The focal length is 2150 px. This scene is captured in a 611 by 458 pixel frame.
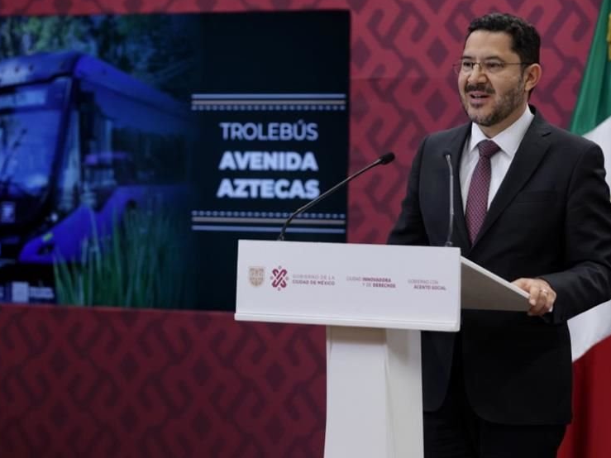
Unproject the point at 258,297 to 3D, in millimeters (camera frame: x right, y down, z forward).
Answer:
(-89, 129, 4066)

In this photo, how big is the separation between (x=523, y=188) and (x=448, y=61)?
3.41 metres

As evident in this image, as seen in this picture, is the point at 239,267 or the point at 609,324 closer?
the point at 239,267

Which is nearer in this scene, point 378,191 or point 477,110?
point 477,110

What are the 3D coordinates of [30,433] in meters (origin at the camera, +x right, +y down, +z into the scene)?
(-1.14, 0.84, 8.87)

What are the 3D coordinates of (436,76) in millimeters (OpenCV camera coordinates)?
(490, -568, 8020)

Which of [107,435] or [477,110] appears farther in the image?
[107,435]

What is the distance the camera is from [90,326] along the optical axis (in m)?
8.70

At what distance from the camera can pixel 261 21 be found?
8370mm

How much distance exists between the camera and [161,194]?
8532 millimetres

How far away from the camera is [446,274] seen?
382cm

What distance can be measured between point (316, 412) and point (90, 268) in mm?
1132

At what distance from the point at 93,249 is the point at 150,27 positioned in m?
0.92

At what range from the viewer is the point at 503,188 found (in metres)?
4.61

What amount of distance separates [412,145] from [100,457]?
1.88m

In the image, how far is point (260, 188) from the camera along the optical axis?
8.37 meters

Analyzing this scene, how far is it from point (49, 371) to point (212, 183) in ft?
3.56

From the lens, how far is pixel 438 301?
151 inches

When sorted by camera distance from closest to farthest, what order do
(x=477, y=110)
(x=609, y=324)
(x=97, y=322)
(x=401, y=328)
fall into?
(x=401, y=328)
(x=477, y=110)
(x=609, y=324)
(x=97, y=322)

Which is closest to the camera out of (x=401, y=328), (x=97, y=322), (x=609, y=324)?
(x=401, y=328)

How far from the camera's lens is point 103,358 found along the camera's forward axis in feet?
28.5

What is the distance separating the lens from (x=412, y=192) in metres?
5.07

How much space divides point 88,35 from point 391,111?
4.47 ft
